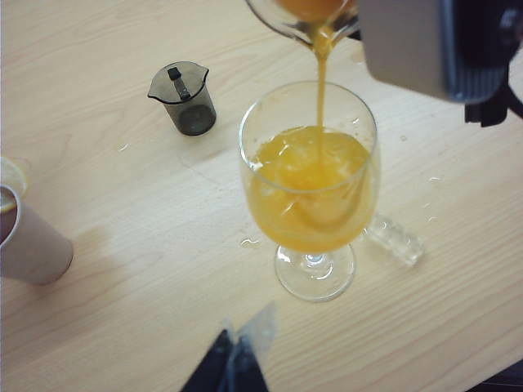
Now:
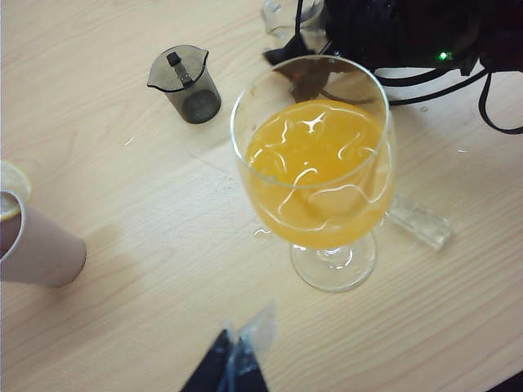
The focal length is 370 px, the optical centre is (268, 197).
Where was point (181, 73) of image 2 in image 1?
[179, 87]
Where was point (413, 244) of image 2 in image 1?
[389, 261]
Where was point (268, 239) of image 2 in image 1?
[254, 249]
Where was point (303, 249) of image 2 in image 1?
[287, 260]
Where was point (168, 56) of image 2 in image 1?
[169, 71]
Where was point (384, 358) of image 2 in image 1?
[357, 366]
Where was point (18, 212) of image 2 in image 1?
[13, 207]
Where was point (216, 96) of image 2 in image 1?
[211, 112]
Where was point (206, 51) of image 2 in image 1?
[206, 69]
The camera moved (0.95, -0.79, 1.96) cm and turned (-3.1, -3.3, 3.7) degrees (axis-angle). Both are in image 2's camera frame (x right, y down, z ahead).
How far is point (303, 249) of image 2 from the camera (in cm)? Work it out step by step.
In image 1: (287, 260)
Lens distortion: small
Without the rotation = (287, 260) rotated by (3.1, 3.3, -3.7) degrees = (312, 238)
Parallax in y = 238 - 249 = -11 px
Pixels from centre = 238 - 197 = 41 px
Depth = (focal length · move down - pixels from centre · move ahead) / parallax = (370 · (-0.79) - 41 · 1.96) / (-11) = (-292.3 - 80.36) / (-11) = -372.66 / (-11) = 33.9 cm
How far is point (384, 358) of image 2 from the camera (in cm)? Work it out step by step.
In image 1: (357, 366)
Lens distortion: small
Without the rotation = (357, 366) rotated by (3.1, 3.3, -3.7) degrees = (388, 338)
Parallax in y = 338 - 358 = -20 px
Pixels from centre = 338 - 197 = 141 px
Depth = (focal length · move down - pixels from centre · move ahead) / parallax = (370 · (-0.79) - 141 · 1.96) / (-20) = (-292.3 - 276.36) / (-20) = -568.66 / (-20) = 28.4 cm
